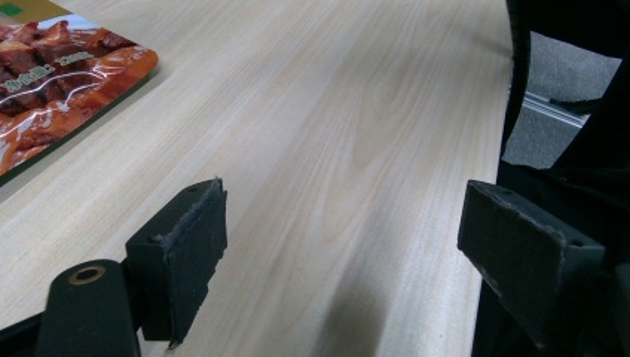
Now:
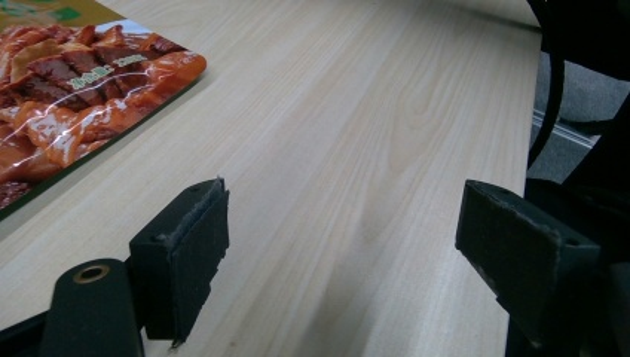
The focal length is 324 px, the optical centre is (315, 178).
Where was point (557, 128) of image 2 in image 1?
[547, 109]
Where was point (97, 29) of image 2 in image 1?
[40, 25]
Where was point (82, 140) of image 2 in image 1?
[18, 147]
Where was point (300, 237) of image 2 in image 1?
[256, 239]
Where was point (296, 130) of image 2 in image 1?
[255, 125]
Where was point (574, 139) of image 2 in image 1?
[565, 119]
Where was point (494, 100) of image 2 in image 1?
[466, 84]
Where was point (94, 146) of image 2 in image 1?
[31, 153]
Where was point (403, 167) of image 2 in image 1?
[368, 160]
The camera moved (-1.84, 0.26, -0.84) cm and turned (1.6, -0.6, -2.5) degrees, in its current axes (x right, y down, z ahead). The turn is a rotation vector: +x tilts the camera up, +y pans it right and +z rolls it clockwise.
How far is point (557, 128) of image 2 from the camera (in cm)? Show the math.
Same point in image 1: (547, 109)
Lens distortion: small
With the camera's turn undone = (547, 109) rotated by (-1.6, 0.6, 2.5) degrees = (554, 128)
Disparity in x = 554 − 557 = -3 px, too small to triangulate
Depth ≈ 117.4 cm
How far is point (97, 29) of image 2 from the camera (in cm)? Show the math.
Same point in image 1: (40, 25)
Lens distortion: small
With the camera's turn undone = (40, 25) rotated by (-1.6, 0.6, 2.5) degrees = (56, 26)
Disparity in x = 56 − 97 = -41 px
Pixels from centre = 56 − 315 = -259 px
Depth = (focal length × move right − pixels from centre × move ahead) ÷ disparity = (324 × (-1.84) − (-259) × (-0.84)) ÷ (-41) = (-596.16 − 217.56) ÷ (-41) = -813.72 ÷ (-41) = 19.8 cm
